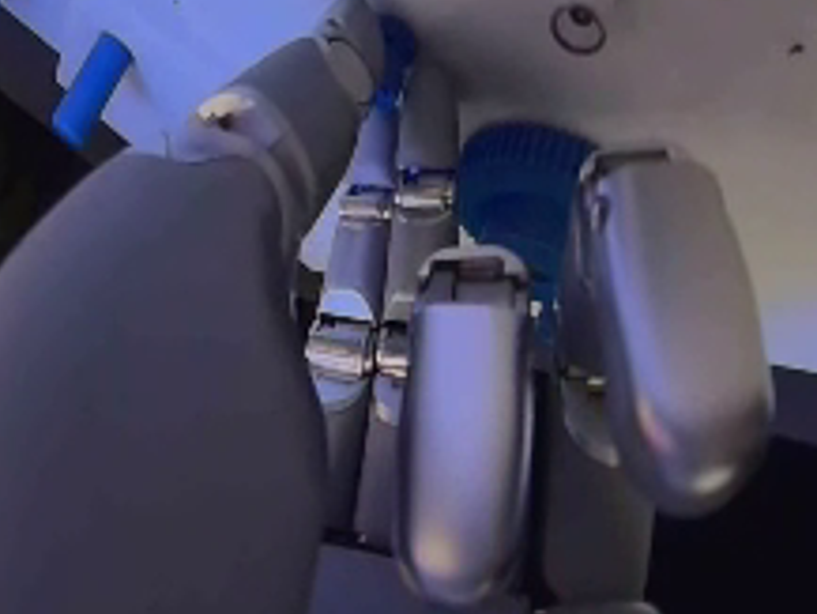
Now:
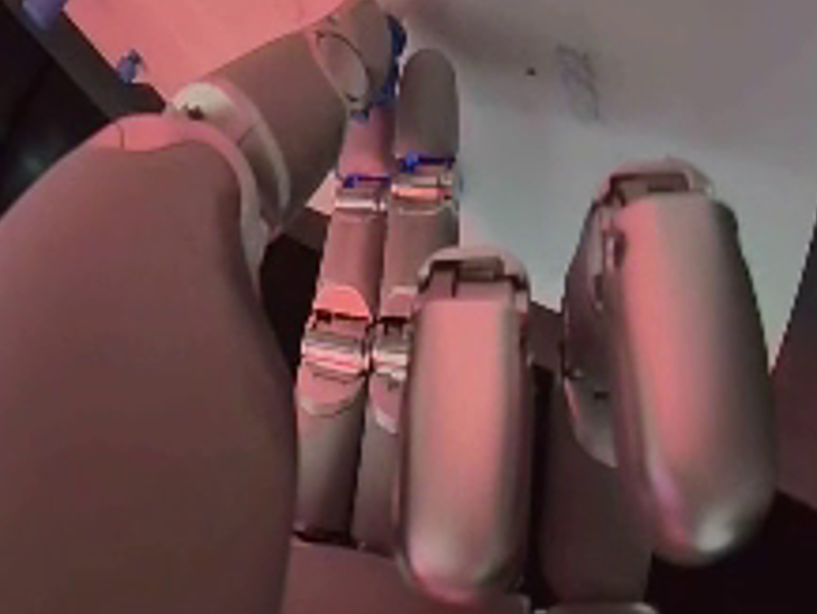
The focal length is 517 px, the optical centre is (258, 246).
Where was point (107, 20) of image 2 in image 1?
[155, 118]
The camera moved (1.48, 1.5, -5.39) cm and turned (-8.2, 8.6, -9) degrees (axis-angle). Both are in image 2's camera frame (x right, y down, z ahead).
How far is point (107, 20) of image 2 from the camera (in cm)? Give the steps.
In image 1: (155, 118)
Lens distortion: too large to triangulate
Estimated depth: about 30.9 cm
